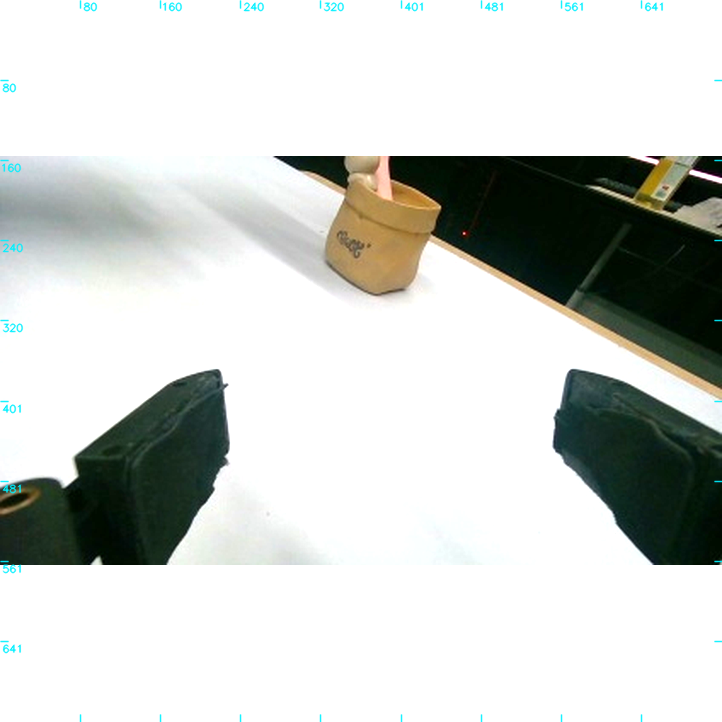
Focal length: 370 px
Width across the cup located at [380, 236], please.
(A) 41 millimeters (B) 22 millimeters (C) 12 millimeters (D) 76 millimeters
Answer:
(D) 76 millimeters
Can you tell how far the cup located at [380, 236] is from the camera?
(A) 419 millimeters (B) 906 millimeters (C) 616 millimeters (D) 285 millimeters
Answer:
(D) 285 millimeters
